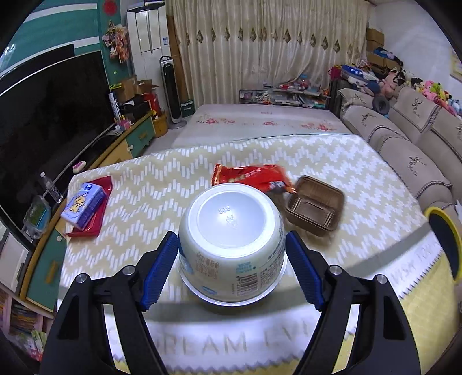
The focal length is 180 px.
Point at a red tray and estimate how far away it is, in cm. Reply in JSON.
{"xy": [97, 208], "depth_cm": 21.8}
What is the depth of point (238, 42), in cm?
185.2
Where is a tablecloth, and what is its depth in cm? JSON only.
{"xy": [162, 190], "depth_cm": 24.5}
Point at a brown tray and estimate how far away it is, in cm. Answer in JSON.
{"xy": [316, 206], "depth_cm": 21.1}
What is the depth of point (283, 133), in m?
1.471
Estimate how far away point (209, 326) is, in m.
0.124
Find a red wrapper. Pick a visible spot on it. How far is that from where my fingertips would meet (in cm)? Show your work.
Where the fingertips would meet: at (228, 236), depth: about 13.1 cm
Red wrapper: at (251, 177), depth: about 22.0 cm
Forward = object depth - fingertip depth = 22.0 - 13.1 = 8.9 cm
Right of the fingertips: about 2.8 cm
Down from the fingertips: about -5.0 cm
Total distance = sqrt(forward^2 + right^2 + down^2) = sqrt(8.9^2 + 2.8^2 + (-5.0)^2) = 10.6 cm
